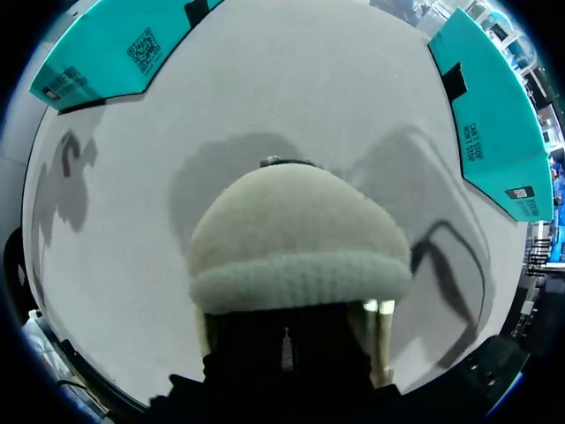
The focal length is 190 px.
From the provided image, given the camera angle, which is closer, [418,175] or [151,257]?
[151,257]

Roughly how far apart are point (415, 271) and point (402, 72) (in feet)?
0.79

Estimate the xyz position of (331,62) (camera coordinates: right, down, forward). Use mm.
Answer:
(49, -154, 157)

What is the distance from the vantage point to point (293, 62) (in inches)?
6.06

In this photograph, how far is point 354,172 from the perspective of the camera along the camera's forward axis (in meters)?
0.15

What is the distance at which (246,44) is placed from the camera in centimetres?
15.3

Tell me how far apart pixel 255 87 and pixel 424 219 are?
0.21 metres

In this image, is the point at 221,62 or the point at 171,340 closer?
the point at 171,340

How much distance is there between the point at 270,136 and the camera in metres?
0.14

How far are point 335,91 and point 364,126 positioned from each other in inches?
1.75

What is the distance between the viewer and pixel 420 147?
15.6cm

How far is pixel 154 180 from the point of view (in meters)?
0.14

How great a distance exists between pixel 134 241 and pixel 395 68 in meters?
0.35

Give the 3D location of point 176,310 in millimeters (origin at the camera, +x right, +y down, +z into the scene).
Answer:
(-100, 97, 127)

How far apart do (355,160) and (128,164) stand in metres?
0.22

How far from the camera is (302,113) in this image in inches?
5.86

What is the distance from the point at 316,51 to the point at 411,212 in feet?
0.65

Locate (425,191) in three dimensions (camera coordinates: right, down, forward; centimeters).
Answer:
(14.2, -1.3, 15.3)

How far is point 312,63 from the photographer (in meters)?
0.15

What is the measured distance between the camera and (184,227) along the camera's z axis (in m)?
0.14

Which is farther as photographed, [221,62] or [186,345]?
[221,62]
